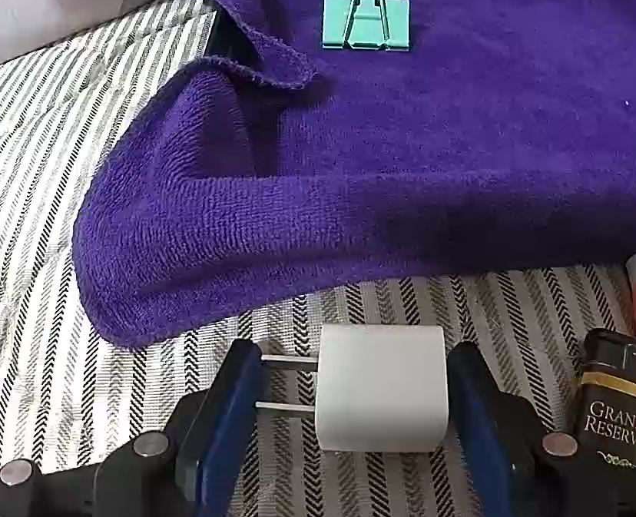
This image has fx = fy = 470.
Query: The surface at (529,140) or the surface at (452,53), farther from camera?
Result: The surface at (452,53)
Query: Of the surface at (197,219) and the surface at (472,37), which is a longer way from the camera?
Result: The surface at (472,37)
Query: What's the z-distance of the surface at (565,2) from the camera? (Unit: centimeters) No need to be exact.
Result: 24 centimeters
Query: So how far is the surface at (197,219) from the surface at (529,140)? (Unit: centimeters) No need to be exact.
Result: 13 centimeters
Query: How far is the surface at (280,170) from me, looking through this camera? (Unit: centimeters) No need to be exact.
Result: 16 centimeters
